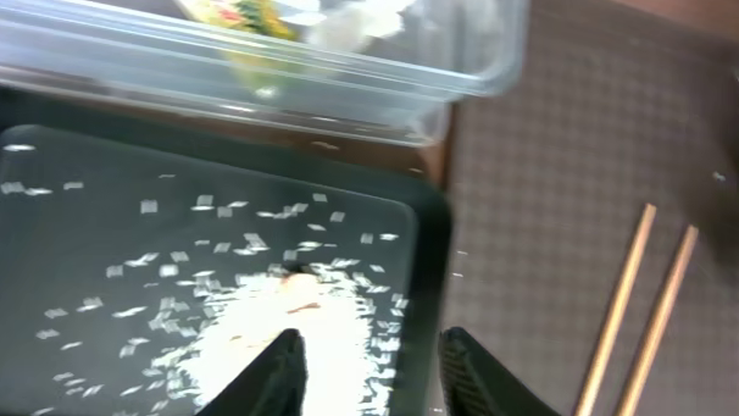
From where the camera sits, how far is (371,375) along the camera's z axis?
0.257m

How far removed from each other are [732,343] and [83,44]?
495 mm

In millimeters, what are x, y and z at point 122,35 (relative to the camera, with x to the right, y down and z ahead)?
(-101, -70, 160)

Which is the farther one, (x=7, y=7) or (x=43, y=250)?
(x=43, y=250)

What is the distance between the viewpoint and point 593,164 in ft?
1.016

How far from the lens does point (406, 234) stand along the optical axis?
0.269 m

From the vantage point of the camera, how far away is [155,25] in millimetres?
148

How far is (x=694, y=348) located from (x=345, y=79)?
0.352 metres

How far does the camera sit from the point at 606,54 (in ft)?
1.052

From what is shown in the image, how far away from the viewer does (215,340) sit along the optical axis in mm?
234

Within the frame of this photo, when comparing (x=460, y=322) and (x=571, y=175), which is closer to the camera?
(x=460, y=322)

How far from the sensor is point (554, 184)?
0.300 meters

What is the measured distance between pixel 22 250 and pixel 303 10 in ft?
0.705

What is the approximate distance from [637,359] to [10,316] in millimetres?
418

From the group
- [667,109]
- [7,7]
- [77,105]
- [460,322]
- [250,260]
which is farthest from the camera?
[667,109]

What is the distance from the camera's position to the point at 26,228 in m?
0.217

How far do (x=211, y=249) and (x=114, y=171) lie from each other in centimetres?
7.2

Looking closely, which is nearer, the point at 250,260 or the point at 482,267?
the point at 250,260

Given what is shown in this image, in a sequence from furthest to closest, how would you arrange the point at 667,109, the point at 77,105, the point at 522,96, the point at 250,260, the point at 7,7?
the point at 667,109, the point at 522,96, the point at 250,260, the point at 77,105, the point at 7,7

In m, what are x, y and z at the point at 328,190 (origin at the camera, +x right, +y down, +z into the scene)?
(-0.027, -0.011, 0.258)

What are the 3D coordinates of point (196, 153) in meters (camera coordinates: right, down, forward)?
(-0.103, -0.033, 0.235)

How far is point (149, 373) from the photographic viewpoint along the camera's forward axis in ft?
0.740

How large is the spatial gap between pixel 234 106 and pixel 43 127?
10.5cm
